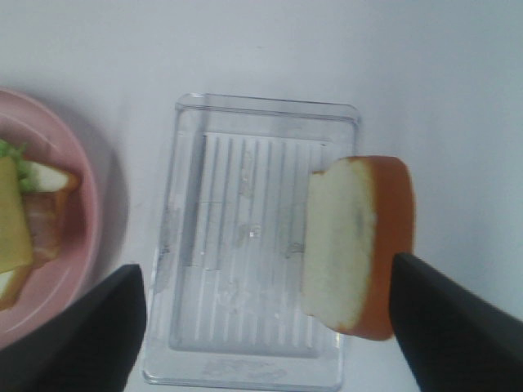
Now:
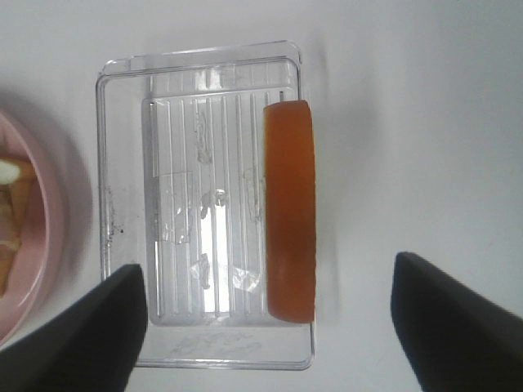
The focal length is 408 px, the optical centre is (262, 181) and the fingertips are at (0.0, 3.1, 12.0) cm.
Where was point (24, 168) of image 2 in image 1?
[71, 178]
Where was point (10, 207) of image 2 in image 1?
[54, 214]
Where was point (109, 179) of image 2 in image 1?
[170, 199]
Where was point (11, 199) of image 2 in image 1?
[55, 207]
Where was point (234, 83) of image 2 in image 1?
[288, 132]
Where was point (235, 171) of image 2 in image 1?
[274, 208]
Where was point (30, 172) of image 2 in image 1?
[75, 183]
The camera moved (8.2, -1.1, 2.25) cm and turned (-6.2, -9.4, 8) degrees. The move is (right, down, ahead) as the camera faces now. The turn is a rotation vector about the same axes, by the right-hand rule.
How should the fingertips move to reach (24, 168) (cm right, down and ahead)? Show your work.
Match in image 1: (71, 178)
Lens distortion: small
Corrected for the turn = (71, 178) rotated by (6.2, 9.4, -8) degrees = (145, 156)
Parallax in x = 145 - 24 = 121 px
Pixels from centre = 145 - 262 = -117 px
Depth = (focal length * move right - pixels from centre * move ahead) / parallax = (408 * 8.2 - (-117) * 2.25) / 121 = (3345.6 - (-263.25)) / 121 = 3608.85 / 121 = 29.8 cm
Right of the camera: about -17.1 cm
Down from the camera: about -0.9 cm
From the fingertips = (right, down, depth) - fingertips = (-17.1, -0.9, 29.8) - (0.0, 3.1, 12.0) = (-17.1, -4.0, 17.8) cm
Between the fingers? no
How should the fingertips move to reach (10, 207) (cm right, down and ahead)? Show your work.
Match in image 1: (54, 214)
Lens distortion: small
Corrected for the turn = (54, 214) rotated by (6.2, 9.4, -8) degrees = (136, 191)
Parallax in x = 136 - 10 = 126 px
Pixels from centre = 136 - 262 = -126 px
Depth = (focal length * move right - pixels from centre * move ahead) / parallax = (408 * 8.2 - (-126) * 2.25) / 126 = (3345.6 - (-283.5)) / 126 = 3629.1 / 126 = 28.8 cm
Right of the camera: about -17.6 cm
Down from the camera: about 1.8 cm
From the fingertips = (right, down, depth) - fingertips = (-17.6, 1.8, 28.8) - (0.0, 3.1, 12.0) = (-17.6, -1.3, 16.8) cm
Between the fingers? no
